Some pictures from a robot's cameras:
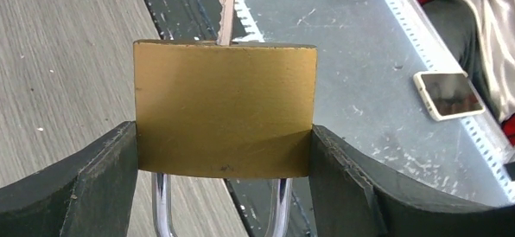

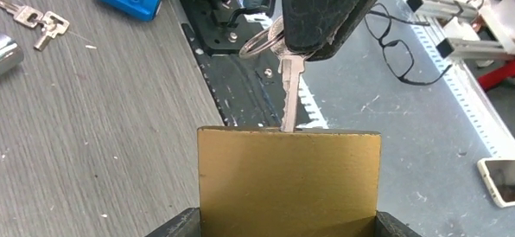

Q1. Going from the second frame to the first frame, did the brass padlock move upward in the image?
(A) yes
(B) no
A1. (A)

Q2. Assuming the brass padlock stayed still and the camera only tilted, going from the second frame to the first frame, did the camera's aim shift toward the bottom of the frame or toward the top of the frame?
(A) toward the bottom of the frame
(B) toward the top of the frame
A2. (A)

